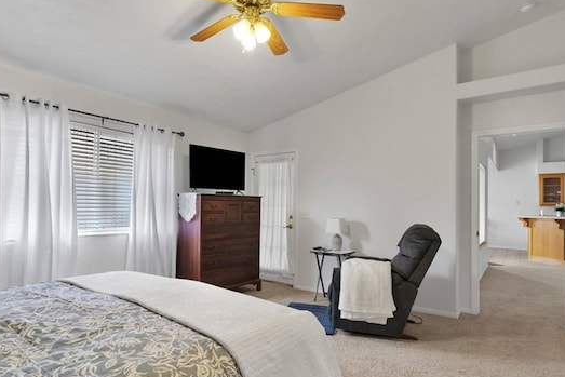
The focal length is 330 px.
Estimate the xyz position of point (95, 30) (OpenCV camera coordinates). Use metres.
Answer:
(-1.51, -1.27, 2.64)

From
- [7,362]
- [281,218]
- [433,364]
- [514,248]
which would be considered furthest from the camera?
[514,248]

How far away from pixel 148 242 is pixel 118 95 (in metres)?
1.70

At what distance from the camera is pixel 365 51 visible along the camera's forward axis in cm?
372

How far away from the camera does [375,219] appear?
4.40 metres

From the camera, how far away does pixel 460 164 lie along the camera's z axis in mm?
4093

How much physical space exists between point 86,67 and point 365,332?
11.9 feet

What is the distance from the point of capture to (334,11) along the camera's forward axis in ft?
7.06

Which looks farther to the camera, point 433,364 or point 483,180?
point 483,180

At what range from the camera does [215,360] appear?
1.12 metres

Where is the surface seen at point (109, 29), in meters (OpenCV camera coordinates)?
(-1.41, -1.29, 2.66)

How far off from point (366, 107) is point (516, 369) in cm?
317

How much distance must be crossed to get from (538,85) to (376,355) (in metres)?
3.14

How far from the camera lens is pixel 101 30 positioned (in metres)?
2.65

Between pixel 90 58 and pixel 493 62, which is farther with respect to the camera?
pixel 493 62

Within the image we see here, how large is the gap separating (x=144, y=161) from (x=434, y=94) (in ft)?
11.5

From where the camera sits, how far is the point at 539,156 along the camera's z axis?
9.00 metres

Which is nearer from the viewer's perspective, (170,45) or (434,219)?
(170,45)

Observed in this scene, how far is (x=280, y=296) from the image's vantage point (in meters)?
4.47

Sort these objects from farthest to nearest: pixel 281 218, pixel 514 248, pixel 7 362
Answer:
pixel 514 248 → pixel 281 218 → pixel 7 362

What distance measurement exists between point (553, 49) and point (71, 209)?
5.20m

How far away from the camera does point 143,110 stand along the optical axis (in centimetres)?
396

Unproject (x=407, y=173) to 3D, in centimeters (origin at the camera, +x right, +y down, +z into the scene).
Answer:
(153, -18, 420)
